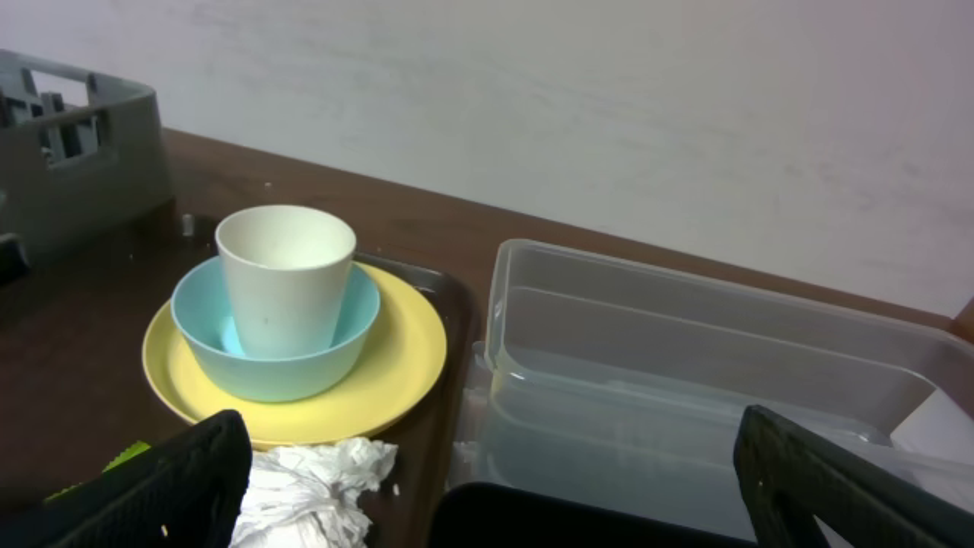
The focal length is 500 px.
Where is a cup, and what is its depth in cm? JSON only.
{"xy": [285, 244], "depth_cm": 30.5}
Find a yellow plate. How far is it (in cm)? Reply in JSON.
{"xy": [353, 410], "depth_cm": 29.0}
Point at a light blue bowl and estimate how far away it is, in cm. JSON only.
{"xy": [289, 379], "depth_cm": 27.7}
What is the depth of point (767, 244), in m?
0.594
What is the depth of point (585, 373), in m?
0.369
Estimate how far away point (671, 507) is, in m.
0.252
